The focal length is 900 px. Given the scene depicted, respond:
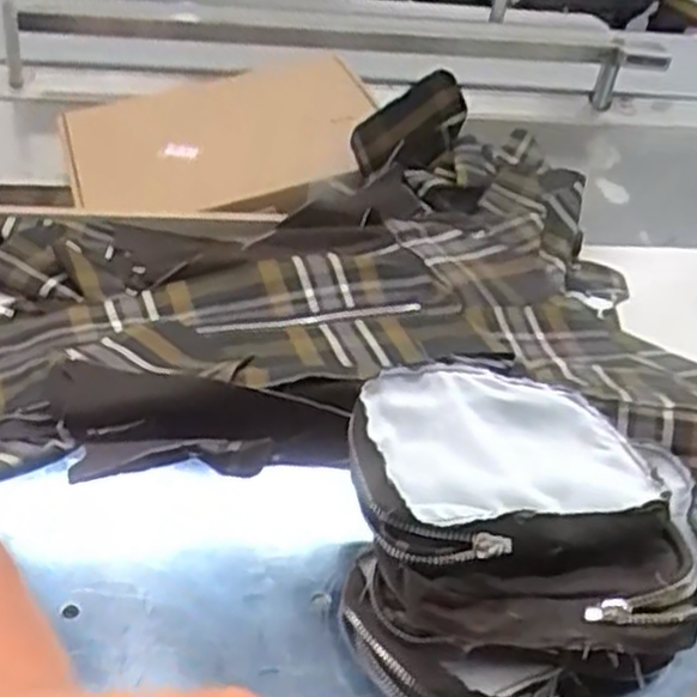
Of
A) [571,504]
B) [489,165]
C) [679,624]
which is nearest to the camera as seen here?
[679,624]

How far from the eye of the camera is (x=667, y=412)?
561mm

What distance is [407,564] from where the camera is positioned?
39.4 centimetres

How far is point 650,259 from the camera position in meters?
0.859

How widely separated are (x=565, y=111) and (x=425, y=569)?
104.0 centimetres

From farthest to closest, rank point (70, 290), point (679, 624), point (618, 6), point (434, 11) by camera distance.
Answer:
point (618, 6) > point (434, 11) > point (70, 290) > point (679, 624)

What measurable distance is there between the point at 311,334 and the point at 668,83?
0.839 metres

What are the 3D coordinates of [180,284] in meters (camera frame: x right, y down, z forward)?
(-0.120, -0.045, 0.641)

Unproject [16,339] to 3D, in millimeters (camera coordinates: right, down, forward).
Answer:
(-227, -6, 604)

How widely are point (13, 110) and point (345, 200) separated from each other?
1.803 feet

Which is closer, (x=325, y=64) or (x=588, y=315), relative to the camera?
(x=588, y=315)

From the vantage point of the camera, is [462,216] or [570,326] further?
[462,216]

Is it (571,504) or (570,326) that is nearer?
(571,504)

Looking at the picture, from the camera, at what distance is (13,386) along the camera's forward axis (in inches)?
21.91

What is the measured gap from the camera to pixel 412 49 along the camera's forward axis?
3.821 ft

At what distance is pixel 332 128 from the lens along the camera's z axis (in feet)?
3.093

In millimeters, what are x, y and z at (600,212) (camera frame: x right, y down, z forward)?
(341, -181, 1274)

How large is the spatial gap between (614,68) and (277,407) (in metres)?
0.876

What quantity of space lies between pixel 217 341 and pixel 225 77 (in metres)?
0.585

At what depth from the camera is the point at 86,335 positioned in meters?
0.592

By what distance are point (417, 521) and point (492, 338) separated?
0.298 meters

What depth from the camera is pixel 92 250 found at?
2.352ft

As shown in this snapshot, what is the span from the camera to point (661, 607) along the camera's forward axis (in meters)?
0.379
